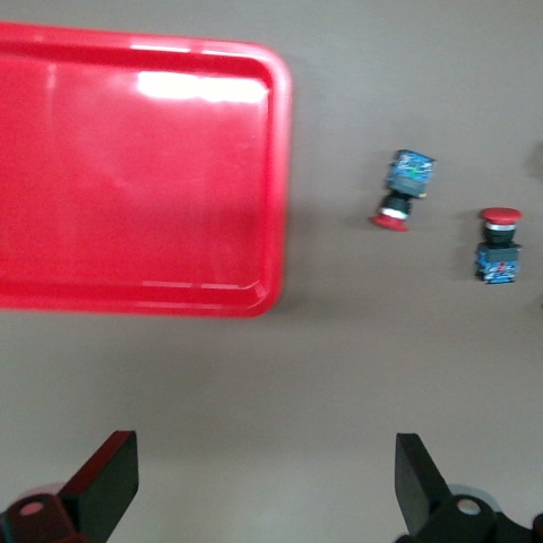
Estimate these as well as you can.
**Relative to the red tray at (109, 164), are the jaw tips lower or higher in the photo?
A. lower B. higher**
A

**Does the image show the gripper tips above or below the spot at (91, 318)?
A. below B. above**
A

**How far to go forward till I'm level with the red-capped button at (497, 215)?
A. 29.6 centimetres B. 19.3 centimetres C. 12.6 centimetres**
A

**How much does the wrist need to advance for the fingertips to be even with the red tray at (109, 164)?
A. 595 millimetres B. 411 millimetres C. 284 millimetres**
C

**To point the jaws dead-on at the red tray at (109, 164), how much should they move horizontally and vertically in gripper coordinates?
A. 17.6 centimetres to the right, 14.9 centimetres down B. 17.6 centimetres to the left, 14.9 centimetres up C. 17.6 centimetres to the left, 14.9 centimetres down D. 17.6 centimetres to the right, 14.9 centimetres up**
B

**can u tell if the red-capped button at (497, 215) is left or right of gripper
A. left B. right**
B

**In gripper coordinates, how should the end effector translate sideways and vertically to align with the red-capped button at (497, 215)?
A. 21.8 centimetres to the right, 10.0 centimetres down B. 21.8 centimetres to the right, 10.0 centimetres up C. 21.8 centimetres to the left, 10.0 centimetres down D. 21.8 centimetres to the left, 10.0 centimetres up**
B

